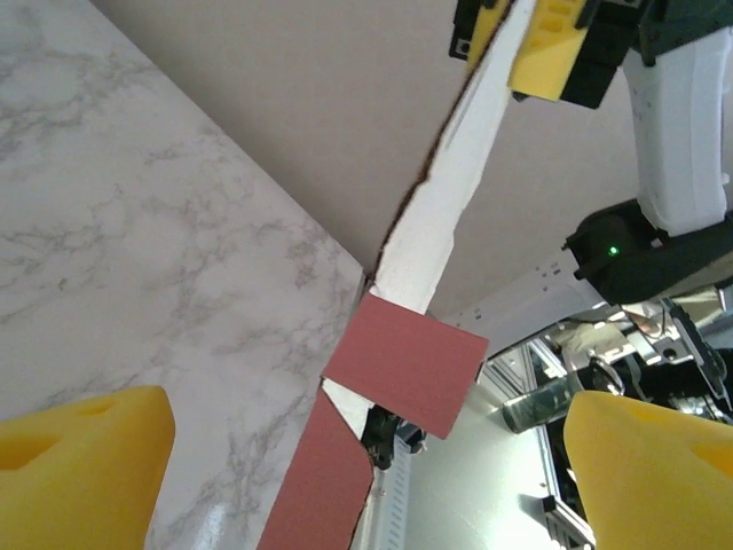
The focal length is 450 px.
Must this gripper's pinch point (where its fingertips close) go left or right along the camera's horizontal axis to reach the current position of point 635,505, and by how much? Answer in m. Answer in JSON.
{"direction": "right", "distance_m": 0.043}

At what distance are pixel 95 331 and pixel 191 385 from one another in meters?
0.103

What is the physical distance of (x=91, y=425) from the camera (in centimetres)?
7.3

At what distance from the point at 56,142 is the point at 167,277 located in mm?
190

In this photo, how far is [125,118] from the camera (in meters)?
0.587

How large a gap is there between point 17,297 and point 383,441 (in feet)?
1.438

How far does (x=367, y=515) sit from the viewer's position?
0.529 meters

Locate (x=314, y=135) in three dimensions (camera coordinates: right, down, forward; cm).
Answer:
(-8.9, -24.1, 78.7)

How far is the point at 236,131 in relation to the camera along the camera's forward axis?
30.77 inches

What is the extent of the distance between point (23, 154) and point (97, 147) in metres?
0.087

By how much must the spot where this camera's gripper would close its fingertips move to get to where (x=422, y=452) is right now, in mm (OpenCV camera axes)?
(86, 242, 584)

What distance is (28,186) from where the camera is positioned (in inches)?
17.17

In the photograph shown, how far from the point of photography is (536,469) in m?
0.936

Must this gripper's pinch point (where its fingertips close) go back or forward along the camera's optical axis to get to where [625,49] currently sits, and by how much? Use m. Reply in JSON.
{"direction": "forward", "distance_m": 0.151}

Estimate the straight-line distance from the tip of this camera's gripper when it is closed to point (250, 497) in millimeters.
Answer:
403

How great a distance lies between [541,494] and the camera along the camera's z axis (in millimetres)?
883

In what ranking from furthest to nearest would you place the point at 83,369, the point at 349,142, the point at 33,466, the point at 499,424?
the point at 499,424
the point at 349,142
the point at 83,369
the point at 33,466

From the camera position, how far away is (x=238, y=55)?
2.398 feet

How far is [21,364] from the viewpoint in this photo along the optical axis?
1.153 ft

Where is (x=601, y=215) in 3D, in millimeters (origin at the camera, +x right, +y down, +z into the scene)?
(255, -62, 480)

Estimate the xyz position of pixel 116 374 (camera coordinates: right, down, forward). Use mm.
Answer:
(-225, 91, 403)

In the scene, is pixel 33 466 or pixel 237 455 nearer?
pixel 33 466

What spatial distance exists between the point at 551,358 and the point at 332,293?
88.6cm

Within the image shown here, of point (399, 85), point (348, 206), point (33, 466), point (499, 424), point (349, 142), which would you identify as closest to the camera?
point (33, 466)

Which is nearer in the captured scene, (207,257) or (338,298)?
(207,257)

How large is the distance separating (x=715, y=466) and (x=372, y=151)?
76.0 centimetres

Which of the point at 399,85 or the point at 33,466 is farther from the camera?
the point at 399,85
